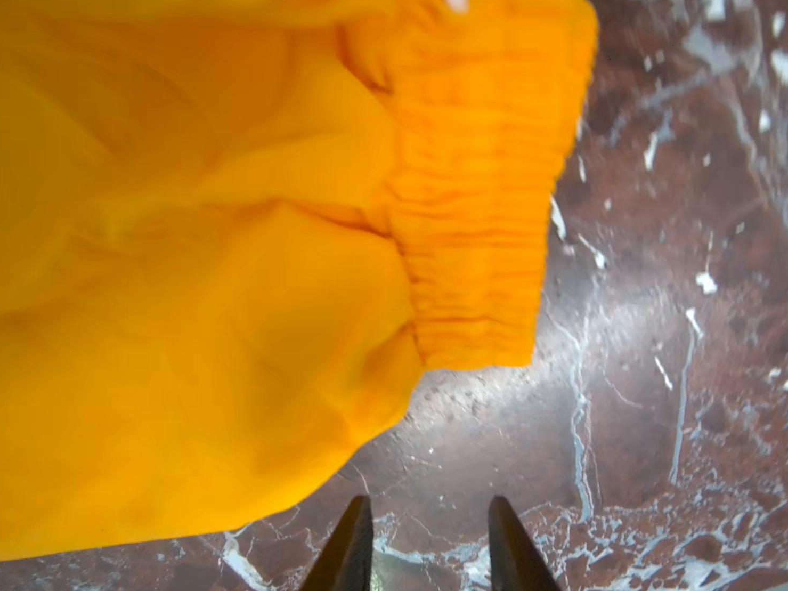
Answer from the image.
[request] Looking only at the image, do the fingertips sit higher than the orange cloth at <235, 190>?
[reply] no
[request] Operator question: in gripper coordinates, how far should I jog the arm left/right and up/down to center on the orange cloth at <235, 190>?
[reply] left 6.0 centimeters / up 7.0 centimeters
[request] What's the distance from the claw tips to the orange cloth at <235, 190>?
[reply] about 10.8 centimeters
